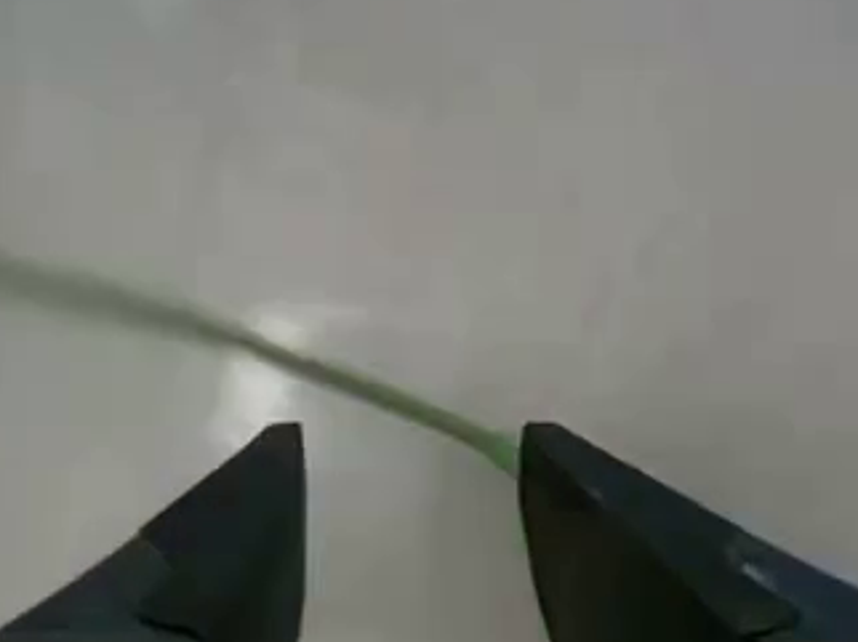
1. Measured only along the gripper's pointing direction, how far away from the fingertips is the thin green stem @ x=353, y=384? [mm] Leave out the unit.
73
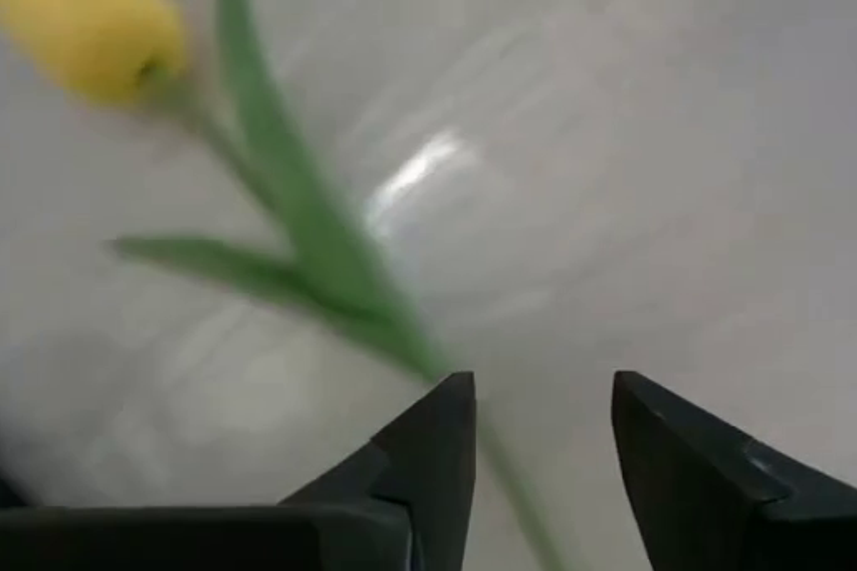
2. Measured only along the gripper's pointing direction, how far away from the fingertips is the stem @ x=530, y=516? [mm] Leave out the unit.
48
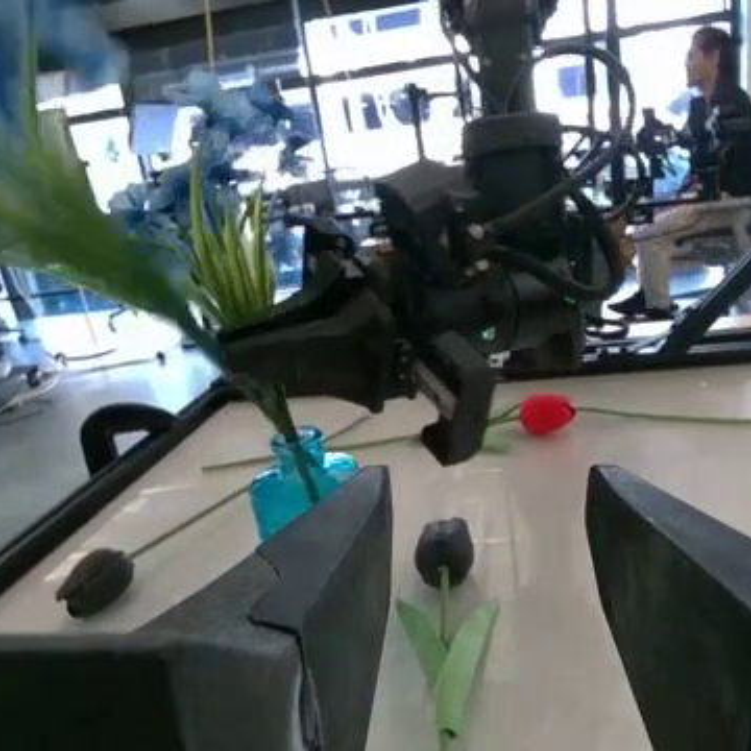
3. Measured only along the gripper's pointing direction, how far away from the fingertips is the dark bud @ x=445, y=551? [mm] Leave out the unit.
243
